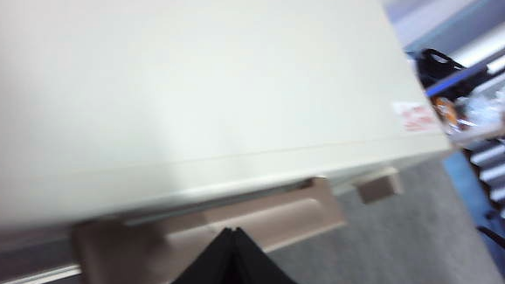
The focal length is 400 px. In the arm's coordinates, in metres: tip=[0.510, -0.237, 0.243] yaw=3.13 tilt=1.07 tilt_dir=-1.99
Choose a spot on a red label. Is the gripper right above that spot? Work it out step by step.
Red label: at (414, 117)
Spot straight below the gripper: (209, 268)
Gap right in the picture ≈ 0.156 m
Gap up in the picture ≈ 0.132 m
Picture right, in the arm's axes = (cos(yaw), sin(yaw)) = (cos(3.13), sin(3.13)) = (-1.000, 0.012)
Picture up, in the arm's axes = (-sin(yaw), cos(yaw)) = (-0.012, -1.000)
Move = gap right · picture right + gap up · picture up = 0.156 · (-1.000, 0.012) + 0.132 · (-0.012, -1.000) = (-0.158, -0.130) m
Target = tip + move = (0.510, -0.237) + (-0.158, -0.130) = (0.352, -0.367) m
Length of the move = √((-0.158)² + (-0.130)²) = 0.205 m
Lined up (within 0.02 m)? 0.205 ≥ 0.02, so no
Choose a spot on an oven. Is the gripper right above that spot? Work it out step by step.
Oven: at (163, 73)
Spot straight below the gripper: (209, 268)
Gap right in the picture ≈ -0.027 m
Gap up in the picture ≈ 0.072 m
Picture right, in the arm's axes = (cos(yaw), sin(yaw)) = (cos(3.13), sin(3.13)) = (-1.000, 0.012)
Picture up, in the arm's axes = (-sin(yaw), cos(yaw)) = (-0.012, -1.000)
Move = gap right · picture right + gap up · picture up = -0.027 · (-1.000, 0.012) + 0.072 · (-0.012, -1.000) = (0.026, -0.072) m
Target = tip + move = (0.510, -0.237) + (0.026, -0.072) = (0.536, -0.309) m
Length of the move = √(0.026² + (-0.072)²) = 0.077 m
Lined up (within 0.02 m)? 0.077 ≥ 0.02, so no
